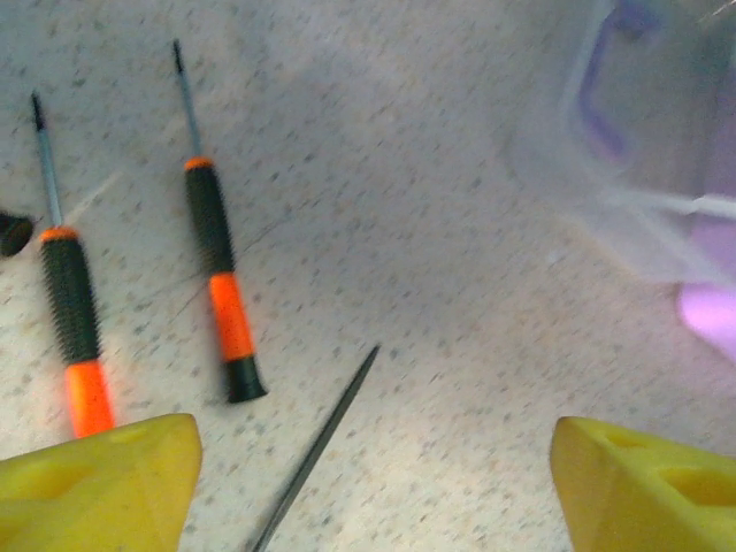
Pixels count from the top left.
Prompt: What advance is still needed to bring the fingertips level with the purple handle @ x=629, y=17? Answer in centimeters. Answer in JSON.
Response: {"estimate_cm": 31.0}

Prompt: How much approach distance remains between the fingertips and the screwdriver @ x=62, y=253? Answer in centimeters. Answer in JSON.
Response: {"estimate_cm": 6.5}

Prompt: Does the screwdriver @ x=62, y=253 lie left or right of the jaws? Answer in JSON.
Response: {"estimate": "left"}

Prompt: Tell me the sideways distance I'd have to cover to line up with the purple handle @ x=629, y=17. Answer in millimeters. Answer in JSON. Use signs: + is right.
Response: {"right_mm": 185}

